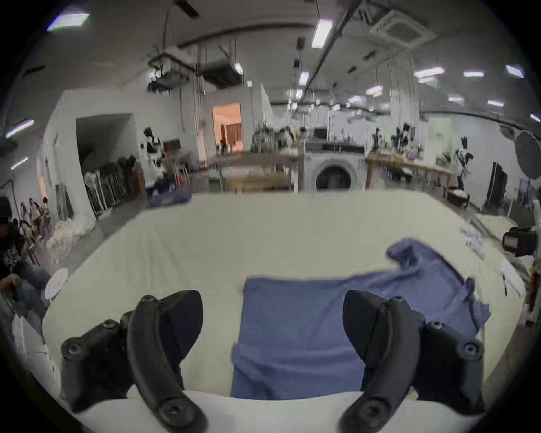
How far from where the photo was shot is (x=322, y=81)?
19.632 feet

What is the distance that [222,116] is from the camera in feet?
17.552

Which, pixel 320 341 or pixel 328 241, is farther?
pixel 328 241

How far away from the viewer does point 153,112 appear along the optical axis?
3447 millimetres

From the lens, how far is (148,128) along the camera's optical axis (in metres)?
2.460

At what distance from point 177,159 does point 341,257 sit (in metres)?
4.564

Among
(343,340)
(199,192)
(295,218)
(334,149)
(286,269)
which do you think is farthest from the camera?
(199,192)

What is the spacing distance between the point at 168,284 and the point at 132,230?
465 mm

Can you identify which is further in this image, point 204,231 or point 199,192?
point 199,192

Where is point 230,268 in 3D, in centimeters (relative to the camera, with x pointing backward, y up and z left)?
(-41.3, -14.1, 11.0)

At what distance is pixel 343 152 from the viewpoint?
1257 millimetres

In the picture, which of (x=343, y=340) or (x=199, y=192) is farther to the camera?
(x=199, y=192)

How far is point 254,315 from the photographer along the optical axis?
28.9cm

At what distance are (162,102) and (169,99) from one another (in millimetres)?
414

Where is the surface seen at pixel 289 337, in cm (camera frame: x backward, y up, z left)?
(-24.5, -22.5, -3.5)

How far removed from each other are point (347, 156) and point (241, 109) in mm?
5539

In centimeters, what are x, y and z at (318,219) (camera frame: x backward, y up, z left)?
(-63.8, -1.0, -19.5)

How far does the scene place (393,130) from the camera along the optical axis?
15.294ft

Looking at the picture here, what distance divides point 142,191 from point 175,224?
172.95 inches

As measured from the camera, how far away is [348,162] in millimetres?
1300

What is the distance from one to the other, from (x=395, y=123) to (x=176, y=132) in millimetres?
8406

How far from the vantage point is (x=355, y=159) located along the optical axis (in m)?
1.282

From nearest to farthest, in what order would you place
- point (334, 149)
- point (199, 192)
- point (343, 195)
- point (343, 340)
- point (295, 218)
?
point (343, 340) → point (295, 218) → point (343, 195) → point (334, 149) → point (199, 192)
